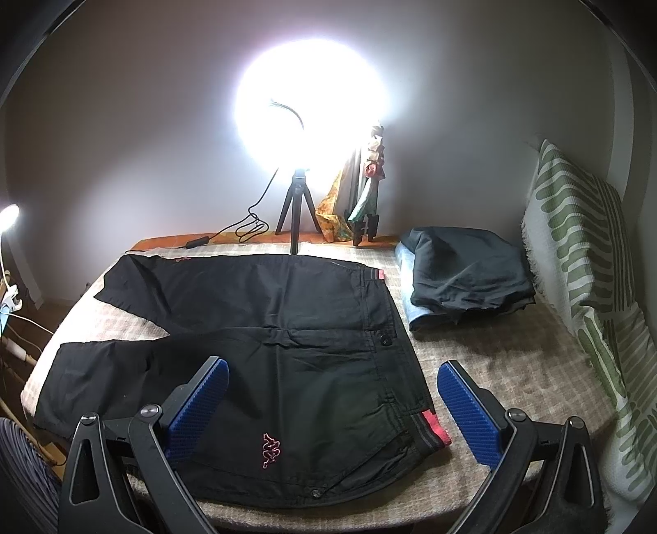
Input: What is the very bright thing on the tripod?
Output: A lamp
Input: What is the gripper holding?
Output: The gripper's jaws are open and not holding anything.
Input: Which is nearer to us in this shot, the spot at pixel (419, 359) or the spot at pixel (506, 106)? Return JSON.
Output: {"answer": "spot at pixel (419, 359)"}
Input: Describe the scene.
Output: A pair of black pants is spread out on a surface covered with a checked beige cloth, with a stack of folded clothes beside it. A bright lamp on a small tripod shines against a plain wall behind. A green and white patterned cushion or fabric stands on the right.
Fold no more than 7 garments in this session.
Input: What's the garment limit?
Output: The limit is 7 garments for this session.
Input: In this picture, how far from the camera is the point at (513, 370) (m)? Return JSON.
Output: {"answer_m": 0.280}
